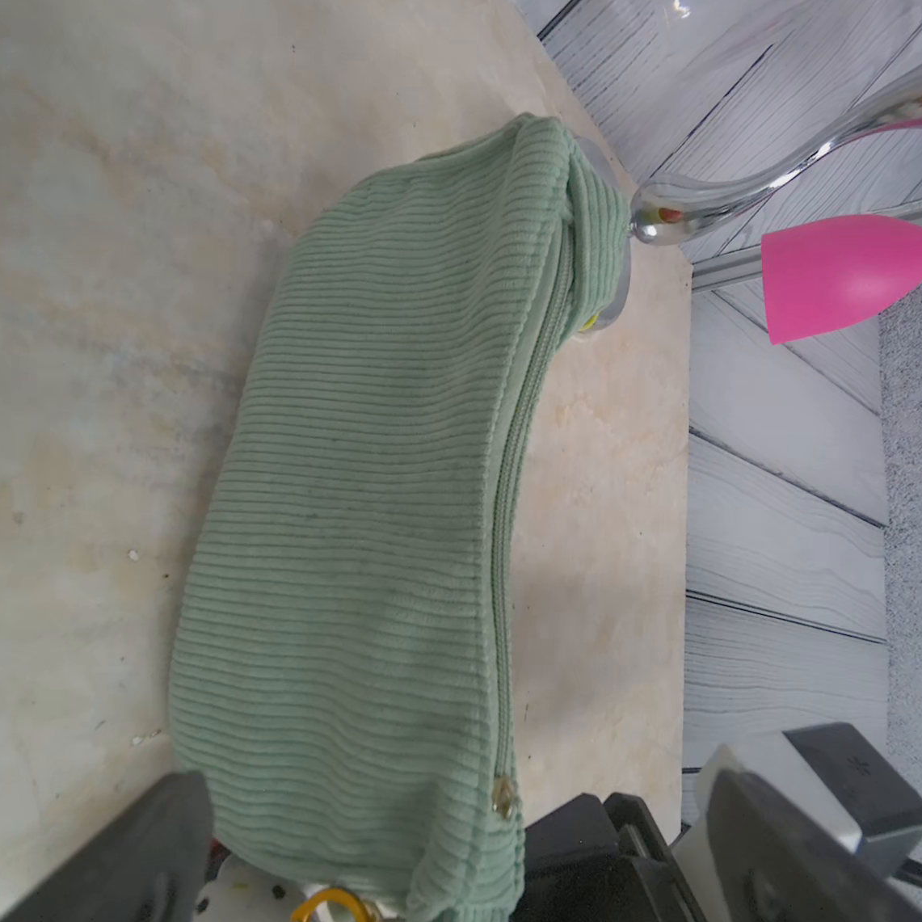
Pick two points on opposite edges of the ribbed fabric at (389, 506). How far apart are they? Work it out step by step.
Real span ≈ 23.7 cm
Edge pixels: (329, 882), (447, 152)
Apparent span = √((447 − 329)² + (882 − 152)²) = 739 px
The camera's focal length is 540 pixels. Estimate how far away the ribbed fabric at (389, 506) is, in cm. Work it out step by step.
Distance from the camera = focal length × real span / apparent span = 540 × 23.7 / 739 = 17.3 cm
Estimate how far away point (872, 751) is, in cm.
14.9
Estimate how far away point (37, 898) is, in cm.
6.5
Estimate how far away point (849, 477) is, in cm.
65.7
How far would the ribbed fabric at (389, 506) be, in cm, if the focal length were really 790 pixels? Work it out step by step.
Distance from the camera = focal length × real span / apparent span = 790 × 23.7 / 739 = 25.3 cm
